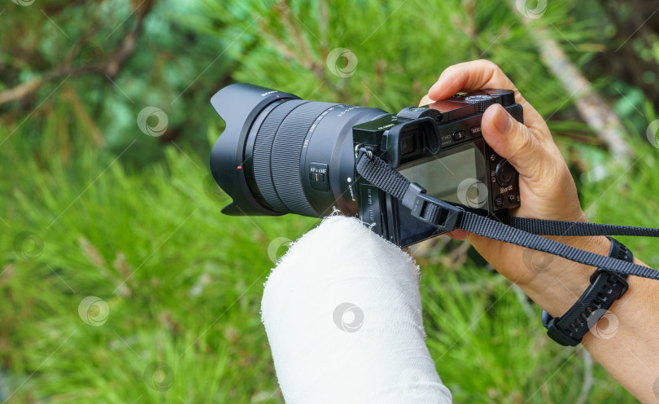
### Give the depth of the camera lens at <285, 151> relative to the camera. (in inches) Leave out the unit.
23.8

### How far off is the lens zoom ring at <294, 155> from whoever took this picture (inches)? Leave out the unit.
23.6

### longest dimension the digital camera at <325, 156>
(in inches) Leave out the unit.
7.2

